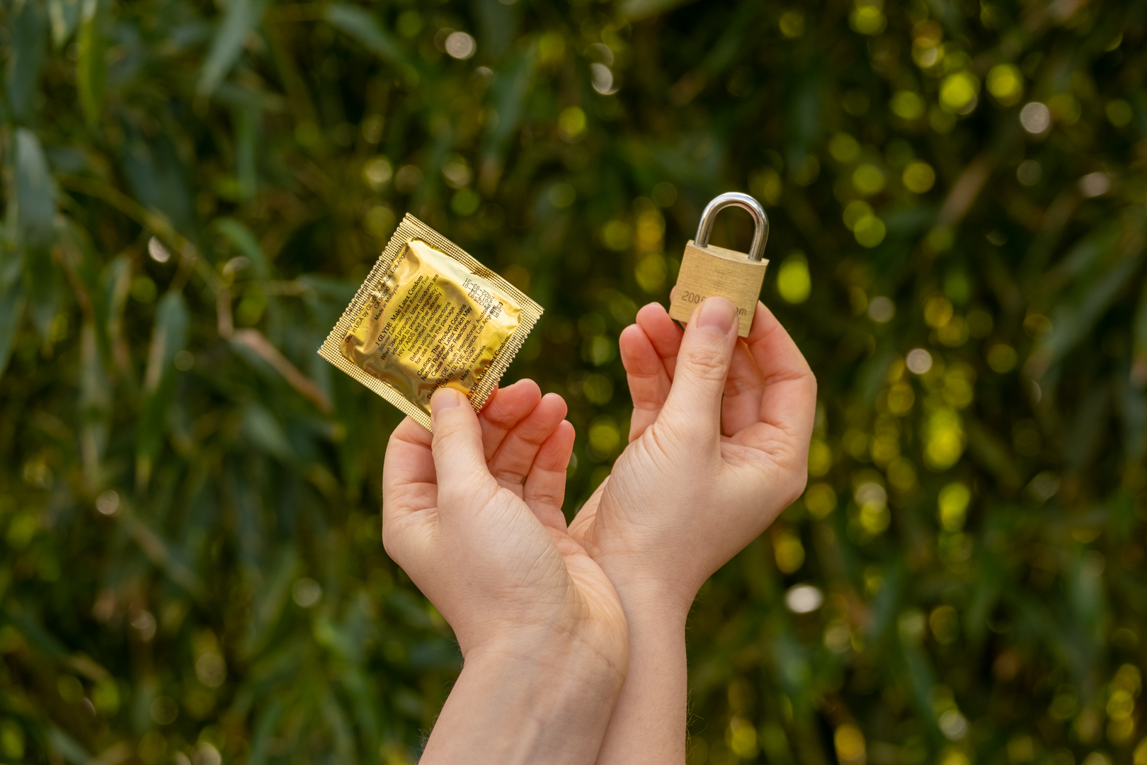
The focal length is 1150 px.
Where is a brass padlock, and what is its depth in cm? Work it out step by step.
Position in the image: (723, 265)
Opposite edges: (687, 320), (750, 196)
Size in the image = sqrt((750 - 687)^2 + (320 - 196)^2) = 139 px
Real size ≈ 4.7 cm
Depth = focal length * real size / size in the image = 1150 * 4.7 / 139 = 38.9 cm
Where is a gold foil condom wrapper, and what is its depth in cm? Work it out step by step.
Position in the image: (429, 322)
Opposite edges: (319, 350), (537, 304)
Size in the image = sqrt((537 - 319)^2 + (350 - 304)^2) = 223 px
Real size ≈ 7.5 cm
Depth = focal length * real size / size in the image = 1150 * 7.5 / 223 = 38.7 cm
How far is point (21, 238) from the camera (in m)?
0.46
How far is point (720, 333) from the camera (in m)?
0.39
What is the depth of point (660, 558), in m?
0.41
